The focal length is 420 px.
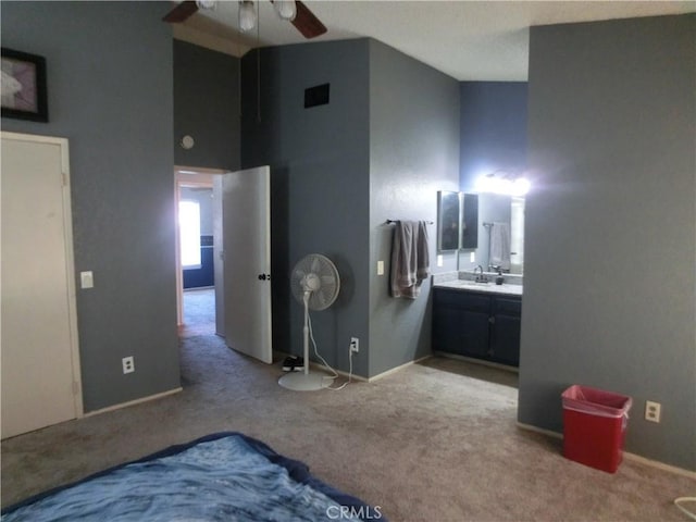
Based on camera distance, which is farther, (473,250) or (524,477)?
(473,250)

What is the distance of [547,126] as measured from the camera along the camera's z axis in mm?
2721

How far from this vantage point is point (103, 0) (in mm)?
2902

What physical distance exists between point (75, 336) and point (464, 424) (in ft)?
9.03

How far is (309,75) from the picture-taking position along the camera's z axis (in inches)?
153

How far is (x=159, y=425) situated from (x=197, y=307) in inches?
166

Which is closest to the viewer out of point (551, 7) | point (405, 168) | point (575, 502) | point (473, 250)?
point (575, 502)

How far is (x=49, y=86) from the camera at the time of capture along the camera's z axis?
275 cm

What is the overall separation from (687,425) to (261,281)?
324 centimetres

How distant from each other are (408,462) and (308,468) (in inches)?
22.8

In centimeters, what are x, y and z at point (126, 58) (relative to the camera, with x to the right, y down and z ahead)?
(-160, -147, 306)

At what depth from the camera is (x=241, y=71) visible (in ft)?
15.0

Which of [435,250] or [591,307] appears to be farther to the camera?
[435,250]

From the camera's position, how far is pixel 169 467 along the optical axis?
6.97 feet

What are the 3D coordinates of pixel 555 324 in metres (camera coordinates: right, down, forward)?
(1.35, 0.41, 2.75)

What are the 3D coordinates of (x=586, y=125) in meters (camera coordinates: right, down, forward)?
(1.46, -0.83, 2.58)

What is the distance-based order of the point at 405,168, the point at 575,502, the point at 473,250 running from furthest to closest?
the point at 473,250 → the point at 405,168 → the point at 575,502

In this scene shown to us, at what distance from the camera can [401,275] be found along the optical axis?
12.3 feet

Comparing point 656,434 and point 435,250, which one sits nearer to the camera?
point 656,434

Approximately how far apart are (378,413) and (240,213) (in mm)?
2347

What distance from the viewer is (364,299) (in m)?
3.65

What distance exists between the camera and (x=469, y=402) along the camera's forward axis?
327cm

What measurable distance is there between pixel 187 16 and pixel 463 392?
10.5 ft
